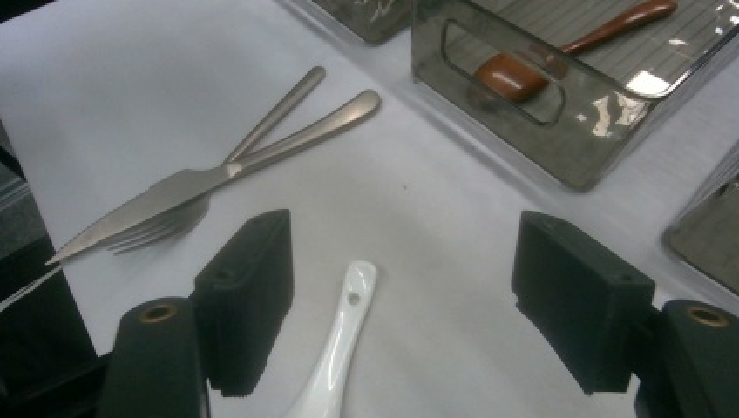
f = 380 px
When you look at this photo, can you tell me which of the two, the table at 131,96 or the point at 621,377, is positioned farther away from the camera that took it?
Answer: The table at 131,96.
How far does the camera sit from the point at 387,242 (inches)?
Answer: 8.6 inches.
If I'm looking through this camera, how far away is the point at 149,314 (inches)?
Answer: 2.5 inches.
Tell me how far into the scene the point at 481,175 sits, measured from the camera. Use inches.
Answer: 9.2 inches.
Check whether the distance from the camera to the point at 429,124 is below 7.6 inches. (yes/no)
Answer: No.
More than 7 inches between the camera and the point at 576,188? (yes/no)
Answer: Yes.
